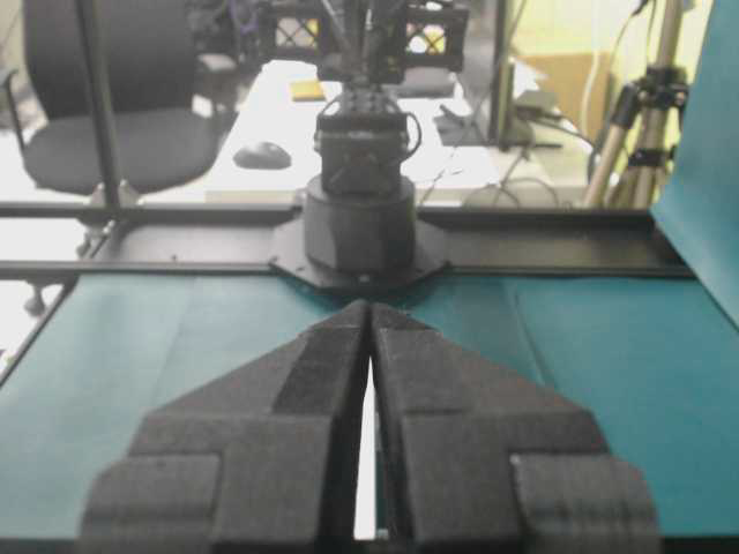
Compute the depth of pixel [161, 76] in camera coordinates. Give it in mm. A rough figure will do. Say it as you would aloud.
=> Two thousand twenty-six millimetres.
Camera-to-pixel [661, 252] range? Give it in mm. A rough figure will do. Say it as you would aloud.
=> Seven hundred fifty-eight millimetres.
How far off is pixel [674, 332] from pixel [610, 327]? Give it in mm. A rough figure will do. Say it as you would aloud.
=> Fifty-two millimetres.
